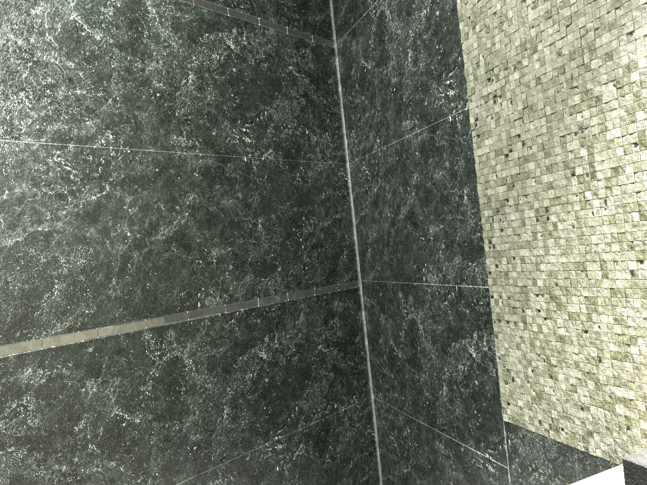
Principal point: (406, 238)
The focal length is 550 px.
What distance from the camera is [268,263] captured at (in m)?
2.18

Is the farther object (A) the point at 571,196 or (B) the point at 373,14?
(B) the point at 373,14

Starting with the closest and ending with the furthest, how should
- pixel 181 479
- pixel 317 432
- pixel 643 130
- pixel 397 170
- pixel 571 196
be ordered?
pixel 643 130 < pixel 571 196 < pixel 181 479 < pixel 397 170 < pixel 317 432

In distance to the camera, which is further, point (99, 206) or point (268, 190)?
point (268, 190)

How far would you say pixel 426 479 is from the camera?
217 cm

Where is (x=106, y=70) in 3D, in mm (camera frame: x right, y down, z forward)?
(-940, -527, 1731)

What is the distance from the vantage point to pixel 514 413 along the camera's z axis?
5.28 ft

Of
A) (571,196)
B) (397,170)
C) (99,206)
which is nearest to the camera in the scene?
(571,196)

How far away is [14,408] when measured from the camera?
1.46 metres

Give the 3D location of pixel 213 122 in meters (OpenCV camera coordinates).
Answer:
(-0.71, -0.42, 2.03)

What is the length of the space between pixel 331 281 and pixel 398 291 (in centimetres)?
36

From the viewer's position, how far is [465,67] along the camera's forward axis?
167cm

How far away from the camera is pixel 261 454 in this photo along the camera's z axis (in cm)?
207

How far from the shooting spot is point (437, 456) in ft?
6.79

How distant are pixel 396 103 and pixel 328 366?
3.76ft

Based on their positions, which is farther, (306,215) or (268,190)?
(306,215)

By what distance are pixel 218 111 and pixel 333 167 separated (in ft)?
2.02

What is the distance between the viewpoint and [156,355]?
1.78m

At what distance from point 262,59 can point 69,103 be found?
2.63 feet

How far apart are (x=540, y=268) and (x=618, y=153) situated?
383mm

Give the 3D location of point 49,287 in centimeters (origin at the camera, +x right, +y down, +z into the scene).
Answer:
(-100, 14, 155)

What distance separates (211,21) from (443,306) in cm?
136

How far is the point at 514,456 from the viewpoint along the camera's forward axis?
1632mm
